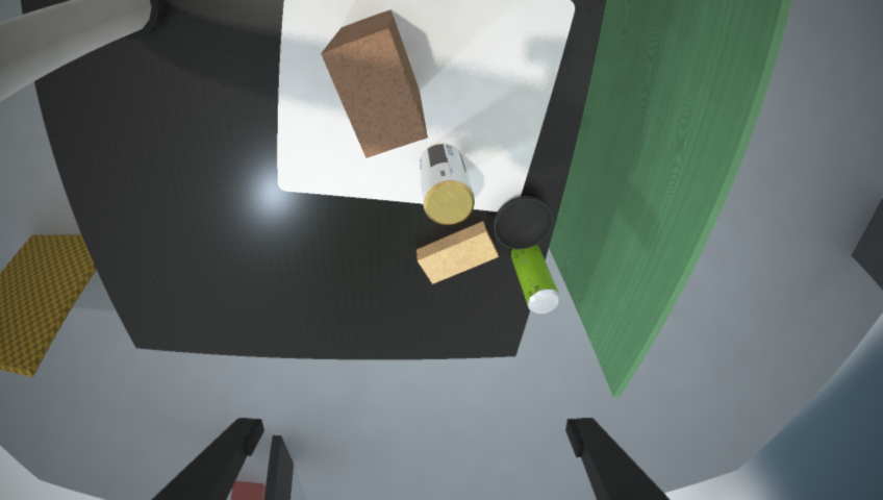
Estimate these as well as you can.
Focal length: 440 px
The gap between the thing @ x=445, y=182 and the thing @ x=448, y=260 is 3.8 inches.
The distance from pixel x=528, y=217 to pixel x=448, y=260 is 6.0 inches.
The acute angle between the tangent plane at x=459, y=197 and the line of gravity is 90°.
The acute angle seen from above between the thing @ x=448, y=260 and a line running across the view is 25°.
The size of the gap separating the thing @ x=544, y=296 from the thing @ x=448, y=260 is 1.2 inches.
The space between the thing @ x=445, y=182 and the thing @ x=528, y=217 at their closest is 3.4 inches.
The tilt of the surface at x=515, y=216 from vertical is 90°.
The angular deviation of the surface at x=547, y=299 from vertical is 90°.
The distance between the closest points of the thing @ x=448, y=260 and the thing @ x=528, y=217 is 0.4 inches.
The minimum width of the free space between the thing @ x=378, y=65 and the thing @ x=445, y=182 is 3.3 inches.
